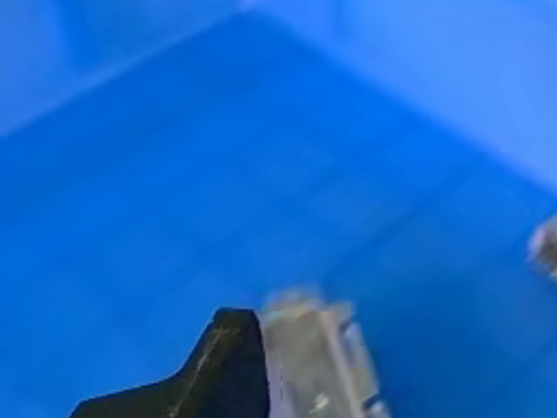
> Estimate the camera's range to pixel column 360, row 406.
approximately 260 mm
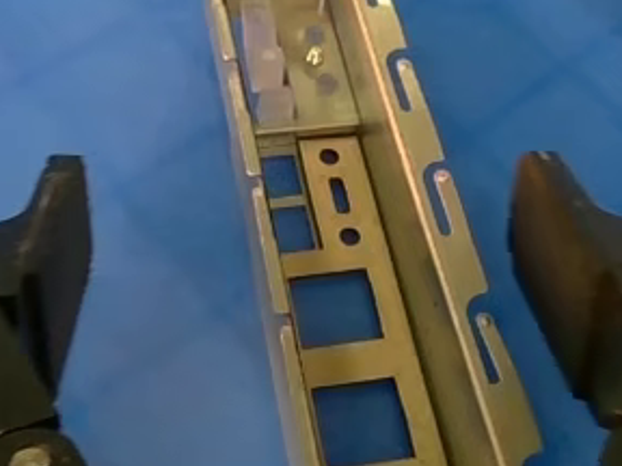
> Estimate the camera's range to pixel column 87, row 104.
approximately 212 mm
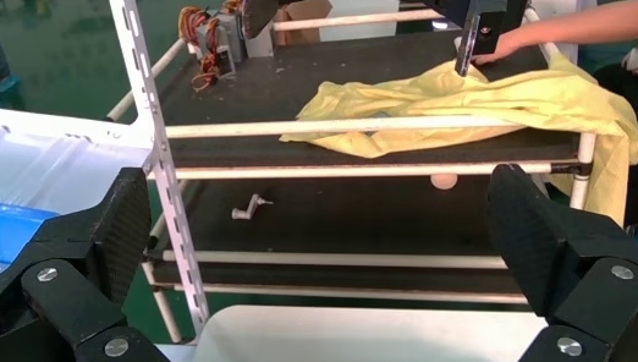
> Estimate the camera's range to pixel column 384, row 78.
approximately 1452 mm
